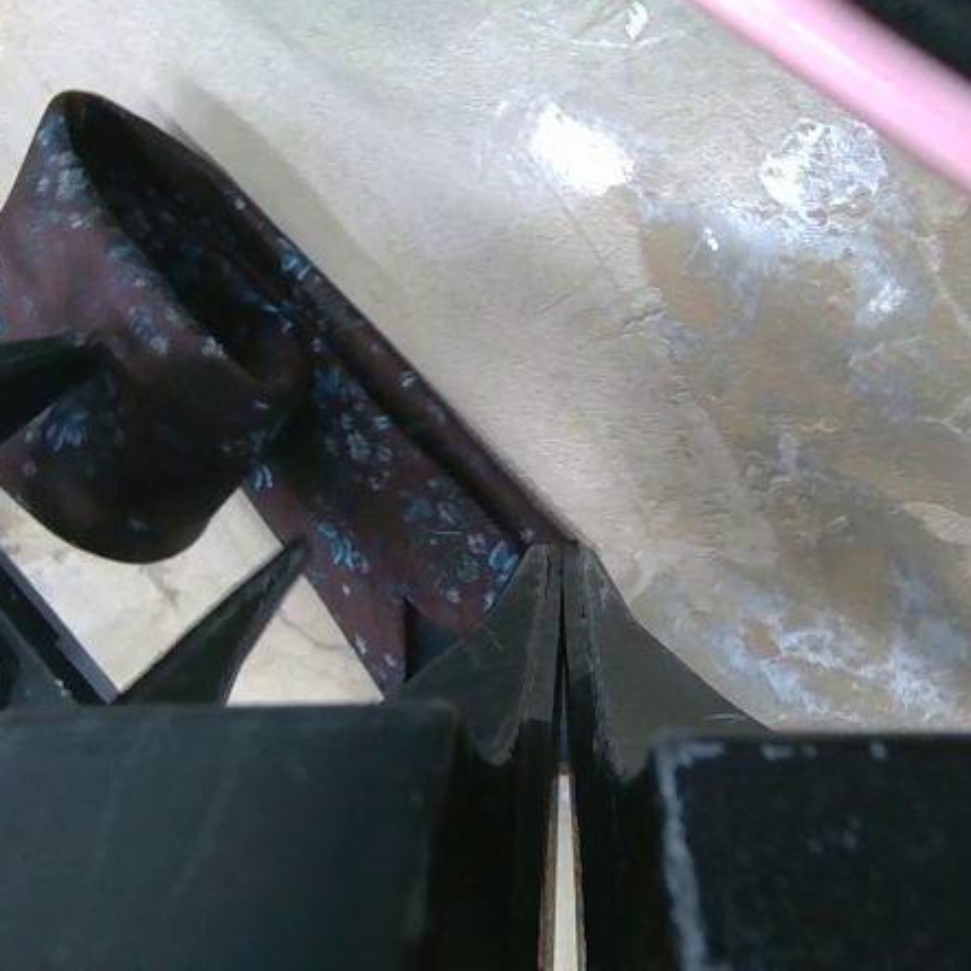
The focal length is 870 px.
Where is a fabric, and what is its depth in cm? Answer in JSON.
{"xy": [242, 376], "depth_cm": 17.7}
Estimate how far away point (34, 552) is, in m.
0.33
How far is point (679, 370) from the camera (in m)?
0.17
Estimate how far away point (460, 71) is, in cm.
17.2
